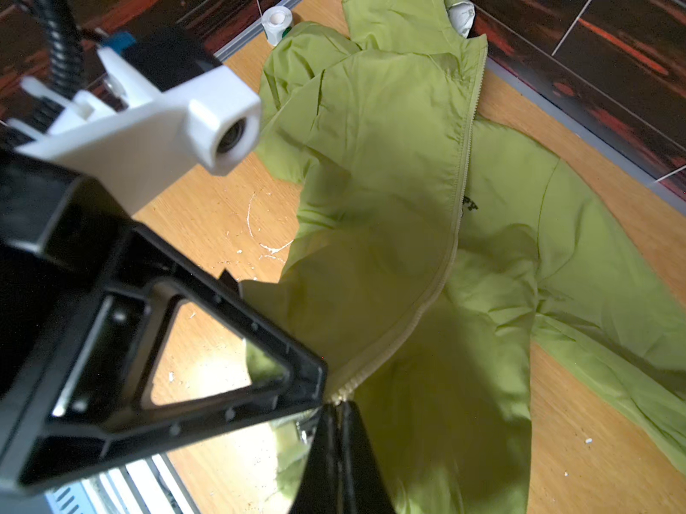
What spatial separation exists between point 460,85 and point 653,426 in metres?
0.432

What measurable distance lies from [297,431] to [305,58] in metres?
0.487

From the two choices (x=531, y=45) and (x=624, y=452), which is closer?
(x=624, y=452)

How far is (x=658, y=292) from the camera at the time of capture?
38.0cm

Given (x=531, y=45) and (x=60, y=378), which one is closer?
(x=60, y=378)

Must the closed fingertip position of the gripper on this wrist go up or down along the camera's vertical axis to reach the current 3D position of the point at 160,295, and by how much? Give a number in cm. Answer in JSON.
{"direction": "up", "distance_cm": 3.8}

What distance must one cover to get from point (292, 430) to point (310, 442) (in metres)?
0.040

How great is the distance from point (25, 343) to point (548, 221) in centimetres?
47.6

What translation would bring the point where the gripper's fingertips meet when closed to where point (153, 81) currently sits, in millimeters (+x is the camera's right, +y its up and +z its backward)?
(-65, 109, -6)

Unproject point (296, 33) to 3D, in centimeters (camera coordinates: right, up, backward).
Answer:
(-7.3, 33.0, -44.7)

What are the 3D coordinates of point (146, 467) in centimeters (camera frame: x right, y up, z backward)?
(-24.3, -24.4, -35.0)

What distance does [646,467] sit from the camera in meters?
0.335

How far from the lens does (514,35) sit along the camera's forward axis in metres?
0.449

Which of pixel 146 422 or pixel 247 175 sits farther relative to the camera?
pixel 247 175

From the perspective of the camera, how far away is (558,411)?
352mm

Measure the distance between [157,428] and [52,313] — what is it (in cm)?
3.9

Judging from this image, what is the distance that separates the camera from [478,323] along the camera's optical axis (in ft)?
1.080

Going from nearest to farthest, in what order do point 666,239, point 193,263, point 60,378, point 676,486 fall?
point 60,378, point 193,263, point 676,486, point 666,239

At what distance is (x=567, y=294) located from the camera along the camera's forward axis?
38.1 cm

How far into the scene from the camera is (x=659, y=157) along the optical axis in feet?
1.357

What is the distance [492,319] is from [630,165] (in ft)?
1.136

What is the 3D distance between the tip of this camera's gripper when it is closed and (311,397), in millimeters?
10

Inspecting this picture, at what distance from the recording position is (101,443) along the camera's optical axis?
72 millimetres

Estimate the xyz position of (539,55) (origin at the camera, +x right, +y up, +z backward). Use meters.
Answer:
(0.299, 0.289, -0.442)

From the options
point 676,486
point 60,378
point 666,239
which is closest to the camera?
point 60,378

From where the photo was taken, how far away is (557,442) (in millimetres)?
344

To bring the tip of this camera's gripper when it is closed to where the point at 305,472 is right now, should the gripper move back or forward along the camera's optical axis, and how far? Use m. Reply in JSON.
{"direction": "back", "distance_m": 0.030}
